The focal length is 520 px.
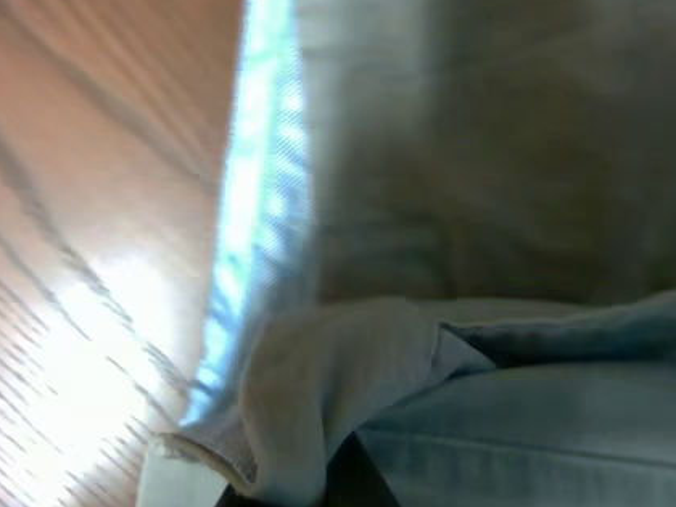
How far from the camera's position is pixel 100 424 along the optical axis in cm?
22.9

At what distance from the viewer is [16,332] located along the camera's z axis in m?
0.22

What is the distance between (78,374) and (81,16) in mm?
150

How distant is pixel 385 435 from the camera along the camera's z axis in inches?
6.99

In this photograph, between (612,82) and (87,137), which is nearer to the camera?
(87,137)

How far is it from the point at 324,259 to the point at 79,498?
159 millimetres

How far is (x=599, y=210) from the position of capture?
0.24 metres

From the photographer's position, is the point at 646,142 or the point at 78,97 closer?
the point at 78,97

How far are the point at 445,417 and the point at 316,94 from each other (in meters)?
0.14

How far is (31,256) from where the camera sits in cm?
21.4

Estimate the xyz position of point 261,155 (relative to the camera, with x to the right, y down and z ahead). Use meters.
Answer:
(-0.033, -0.042, 0.220)

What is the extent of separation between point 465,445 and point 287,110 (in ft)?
0.48

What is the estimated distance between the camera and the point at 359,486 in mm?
66

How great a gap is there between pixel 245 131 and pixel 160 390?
121mm

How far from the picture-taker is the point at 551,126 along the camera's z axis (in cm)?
23.2

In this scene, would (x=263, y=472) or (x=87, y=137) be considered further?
(x=87, y=137)

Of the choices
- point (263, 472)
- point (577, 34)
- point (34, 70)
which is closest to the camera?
point (263, 472)

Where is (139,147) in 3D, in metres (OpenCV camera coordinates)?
(-0.083, -0.044, 0.213)

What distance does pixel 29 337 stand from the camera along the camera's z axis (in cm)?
21.9

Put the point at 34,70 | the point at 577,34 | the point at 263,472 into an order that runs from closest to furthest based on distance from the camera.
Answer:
the point at 263,472, the point at 34,70, the point at 577,34

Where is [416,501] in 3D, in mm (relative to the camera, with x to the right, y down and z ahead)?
(26, 84, 179)

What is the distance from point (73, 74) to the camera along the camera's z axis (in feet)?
0.67

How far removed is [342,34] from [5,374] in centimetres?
20.7
